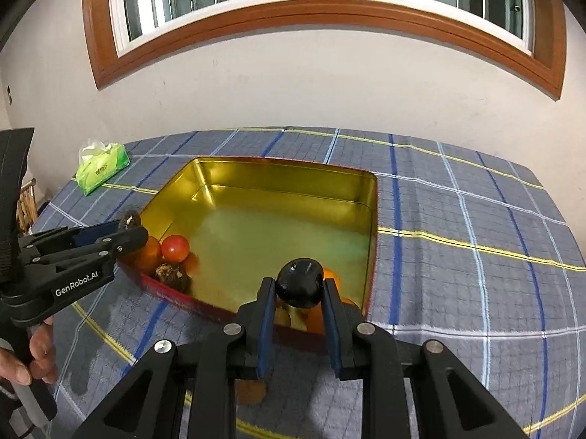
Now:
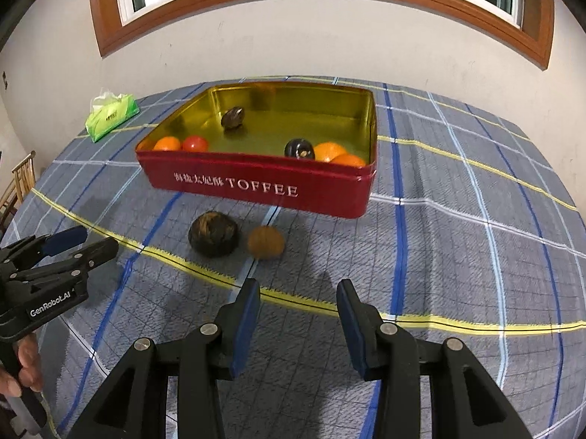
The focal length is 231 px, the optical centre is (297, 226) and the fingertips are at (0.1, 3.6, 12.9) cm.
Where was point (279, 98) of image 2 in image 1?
[271, 175]
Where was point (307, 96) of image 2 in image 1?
[303, 175]
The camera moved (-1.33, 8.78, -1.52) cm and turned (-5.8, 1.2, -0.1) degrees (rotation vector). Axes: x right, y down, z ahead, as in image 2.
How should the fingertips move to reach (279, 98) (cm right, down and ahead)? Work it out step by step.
In image 1: (271, 175)
Lens distortion: too large to triangulate
Estimated depth ≈ 28.4 cm
Right of the camera ≈ -2.6 cm
Down from the camera ≈ -17.8 cm
From the fingertips = (right, down, depth) − fingertips = (-2.6, -17.8, 28.4) − (0.1, 3.6, 12.9) = (-2.7, -21.4, 15.5) cm
Between the fingers? no
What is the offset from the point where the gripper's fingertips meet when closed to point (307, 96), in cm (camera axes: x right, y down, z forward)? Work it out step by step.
In image 1: (303, 175)
Lens distortion: too large to triangulate
Estimated depth ≈ 27.3 cm
Right of the camera ≈ 1.3 cm
Down from the camera ≈ -17.4 cm
From the fingertips = (right, down, depth) − fingertips = (1.3, -17.4, 27.3) − (0.1, 3.6, 12.9) = (1.2, -21.0, 14.4) cm
Between the fingers? no
